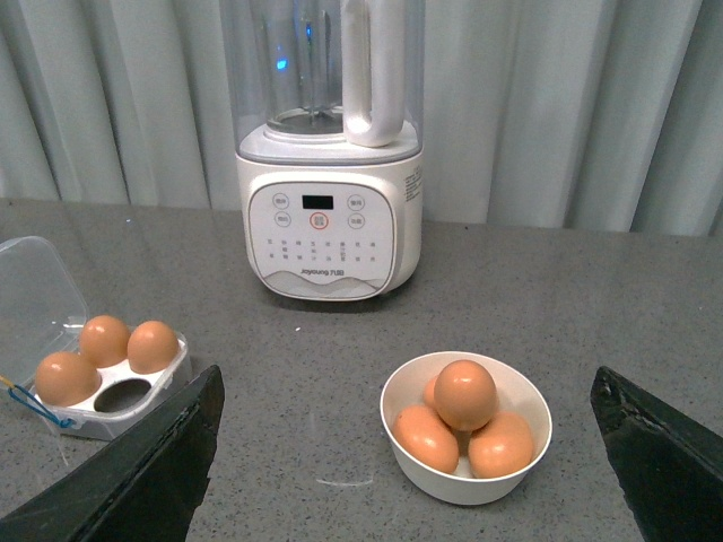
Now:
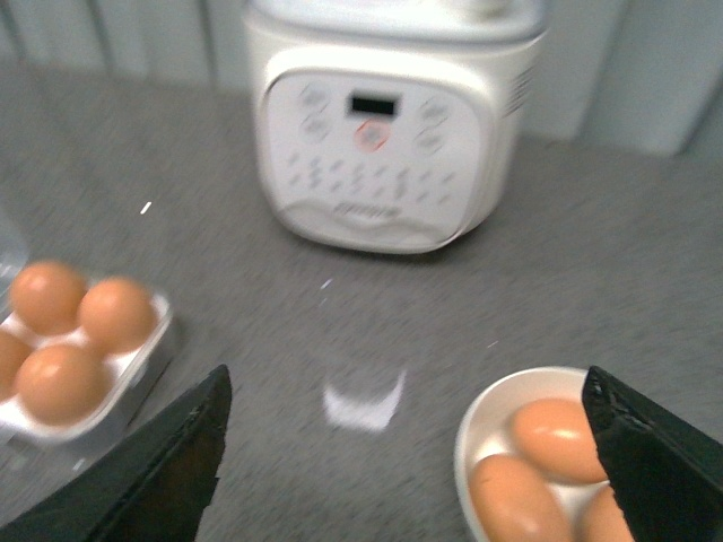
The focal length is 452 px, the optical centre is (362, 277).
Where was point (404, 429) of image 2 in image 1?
[354, 409]
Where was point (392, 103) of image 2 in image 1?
[330, 199]
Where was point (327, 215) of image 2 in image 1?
[295, 278]
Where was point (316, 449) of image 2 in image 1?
[292, 426]
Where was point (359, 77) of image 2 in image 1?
[307, 185]
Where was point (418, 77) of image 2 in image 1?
[343, 182]
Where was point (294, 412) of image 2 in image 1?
[276, 406]
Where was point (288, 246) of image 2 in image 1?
[270, 308]
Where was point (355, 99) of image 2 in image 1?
[306, 199]
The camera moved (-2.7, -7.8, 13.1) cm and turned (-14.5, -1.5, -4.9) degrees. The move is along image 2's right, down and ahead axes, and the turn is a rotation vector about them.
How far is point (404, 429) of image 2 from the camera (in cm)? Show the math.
Match in image 1: (354, 409)
Lens distortion: small
Corrected for the turn = (354, 409) rotated by (14.5, 1.5, 4.9) degrees = (360, 291)
Parallax in y = 291 - 429 = -138 px
Pixels from centre = 291 - 277 = 14 px
Depth = (focal length × move down - pixels from centre × move ahead) / parallax = (452 × (-7.8) - 14 × 13.1) / (-138) = (-3525.6 - 183.4) / (-138) = -3709 / (-138) = 26.9 cm
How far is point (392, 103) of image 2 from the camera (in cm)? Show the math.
Match in image 1: (330, 199)
Lens distortion: small
Corrected for the turn = (330, 199) rotated by (14.5, 1.5, 4.9) degrees = (352, 71)
Parallax in x = 352 - 392 = -40 px
Pixels from centre = 352 - 362 = -10 px
Depth = (focal length × move right - pixels from centre × move ahead) / parallax = (452 × (-2.7) - (-10) × 13.1) / (-40) = (-1220.4 - (-131)) / (-40) = -1089.4 / (-40) = 27.2 cm
